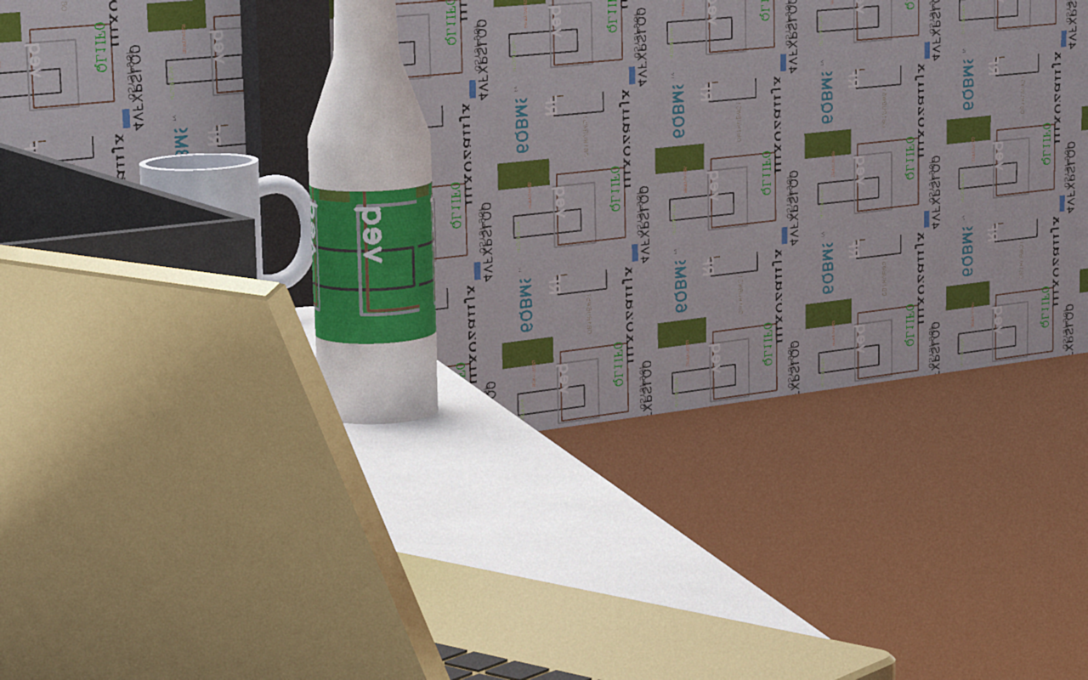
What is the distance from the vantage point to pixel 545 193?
17.650ft

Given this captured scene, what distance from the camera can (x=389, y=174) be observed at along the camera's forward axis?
60.47 inches

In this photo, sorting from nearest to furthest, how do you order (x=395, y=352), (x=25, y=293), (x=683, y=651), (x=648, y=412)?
1. (x=25, y=293)
2. (x=683, y=651)
3. (x=395, y=352)
4. (x=648, y=412)

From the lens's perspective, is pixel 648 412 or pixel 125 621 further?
pixel 648 412

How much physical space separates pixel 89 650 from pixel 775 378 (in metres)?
4.663

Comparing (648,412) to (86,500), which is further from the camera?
(648,412)

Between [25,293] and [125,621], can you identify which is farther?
[125,621]

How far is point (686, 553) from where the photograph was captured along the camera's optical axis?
1.308m

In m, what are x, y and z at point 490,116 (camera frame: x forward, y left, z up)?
(5.305, 0.090, 0.371)

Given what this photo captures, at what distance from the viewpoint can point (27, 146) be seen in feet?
16.157

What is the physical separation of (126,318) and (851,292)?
485.8 centimetres

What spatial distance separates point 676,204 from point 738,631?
4.370 meters

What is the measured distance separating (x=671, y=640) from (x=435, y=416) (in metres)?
0.442

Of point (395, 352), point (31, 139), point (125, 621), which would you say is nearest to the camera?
point (125, 621)

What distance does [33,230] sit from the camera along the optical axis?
1655 millimetres

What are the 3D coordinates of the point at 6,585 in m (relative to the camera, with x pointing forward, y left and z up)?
(1.045, 0.176, -0.080)

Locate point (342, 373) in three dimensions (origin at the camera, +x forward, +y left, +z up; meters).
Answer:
(1.557, 0.099, -0.016)

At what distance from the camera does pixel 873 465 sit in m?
5.151

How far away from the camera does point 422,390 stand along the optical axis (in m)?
1.565

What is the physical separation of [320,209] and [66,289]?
0.637 meters

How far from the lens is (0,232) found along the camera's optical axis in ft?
5.573

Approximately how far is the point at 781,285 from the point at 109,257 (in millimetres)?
4289

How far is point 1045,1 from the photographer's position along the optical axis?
229.10 inches
